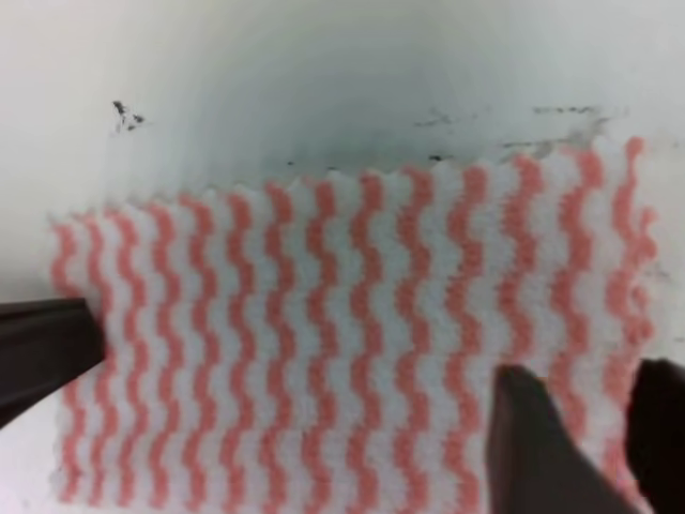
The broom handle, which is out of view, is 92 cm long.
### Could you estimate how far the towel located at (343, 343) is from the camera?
0.205 metres

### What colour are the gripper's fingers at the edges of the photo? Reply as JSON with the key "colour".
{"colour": "black"}

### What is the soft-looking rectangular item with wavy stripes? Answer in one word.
Cloth

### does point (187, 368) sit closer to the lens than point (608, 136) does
No

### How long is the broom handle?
The broom handle is 92 cm long.

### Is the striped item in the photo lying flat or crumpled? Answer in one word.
Flat

